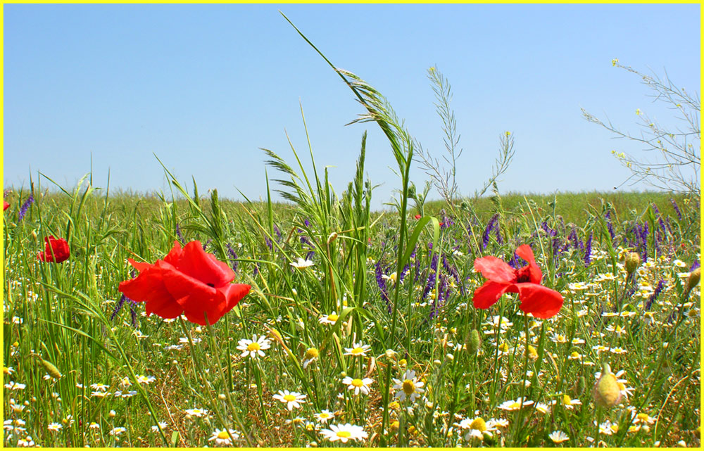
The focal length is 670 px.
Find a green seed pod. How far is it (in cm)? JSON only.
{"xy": [607, 389], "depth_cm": 34.2}
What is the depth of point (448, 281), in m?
0.715
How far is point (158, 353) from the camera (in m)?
0.629
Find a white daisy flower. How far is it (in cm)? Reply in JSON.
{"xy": [344, 433], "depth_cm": 39.3}
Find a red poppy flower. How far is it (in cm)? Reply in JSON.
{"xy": [186, 285], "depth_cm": 37.8}
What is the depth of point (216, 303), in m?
0.384
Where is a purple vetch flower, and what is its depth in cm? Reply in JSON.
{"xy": [382, 286], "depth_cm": 69.6}
